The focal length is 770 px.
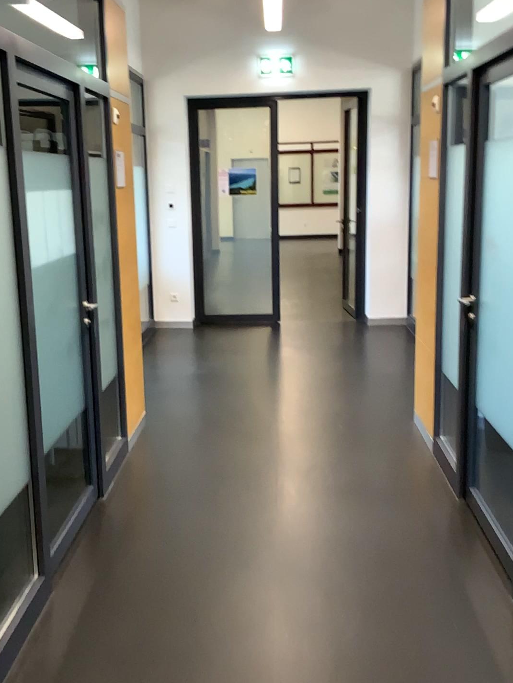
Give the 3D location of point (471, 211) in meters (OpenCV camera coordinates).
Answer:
(0.98, -0.59, 3.52)

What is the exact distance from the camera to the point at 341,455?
4477 mm

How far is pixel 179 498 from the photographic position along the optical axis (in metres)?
3.93

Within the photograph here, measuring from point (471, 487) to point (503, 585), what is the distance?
2.41 ft

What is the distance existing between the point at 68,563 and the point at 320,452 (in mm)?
1740

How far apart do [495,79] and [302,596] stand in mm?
2162

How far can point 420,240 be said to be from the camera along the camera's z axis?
464cm

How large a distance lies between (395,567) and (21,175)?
224cm

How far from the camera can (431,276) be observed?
14.3 feet

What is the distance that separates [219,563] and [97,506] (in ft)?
2.88

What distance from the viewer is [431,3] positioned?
4.15 metres

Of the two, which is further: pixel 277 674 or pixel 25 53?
pixel 25 53

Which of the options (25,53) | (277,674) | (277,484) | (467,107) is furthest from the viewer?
(277,484)

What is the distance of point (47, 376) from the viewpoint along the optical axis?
3.41 meters

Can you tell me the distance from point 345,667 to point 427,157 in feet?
9.36

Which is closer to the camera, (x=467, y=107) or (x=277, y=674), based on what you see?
(x=277, y=674)

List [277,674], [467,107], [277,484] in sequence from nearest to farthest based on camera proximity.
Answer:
1. [277,674]
2. [467,107]
3. [277,484]

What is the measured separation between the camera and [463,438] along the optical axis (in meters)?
3.81

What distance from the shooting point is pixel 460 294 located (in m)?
3.71

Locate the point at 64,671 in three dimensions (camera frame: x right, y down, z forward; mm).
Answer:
(-640, 1102, 2582)

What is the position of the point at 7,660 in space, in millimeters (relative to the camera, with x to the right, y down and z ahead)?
(-836, 1071, 2585)

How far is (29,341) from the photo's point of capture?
9.25 ft
